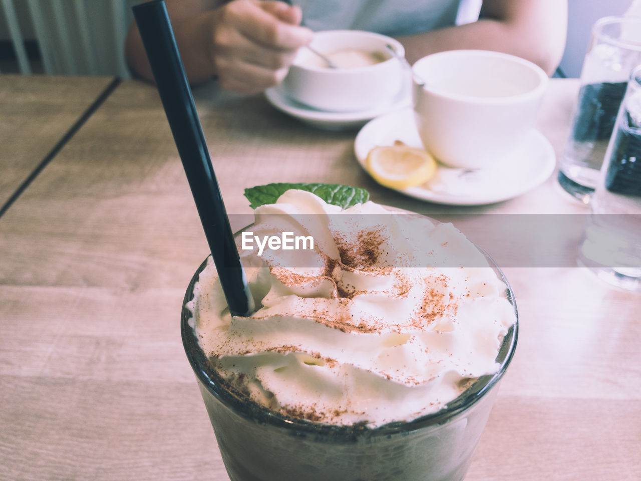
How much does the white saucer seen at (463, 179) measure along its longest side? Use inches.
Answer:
5.6 inches
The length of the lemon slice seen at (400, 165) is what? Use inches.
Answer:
2.0 inches
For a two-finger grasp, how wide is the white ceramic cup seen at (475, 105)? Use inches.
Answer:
3.8 inches
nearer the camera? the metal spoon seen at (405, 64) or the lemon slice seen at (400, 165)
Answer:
the lemon slice
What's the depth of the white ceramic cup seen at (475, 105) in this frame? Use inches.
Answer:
19.2 inches
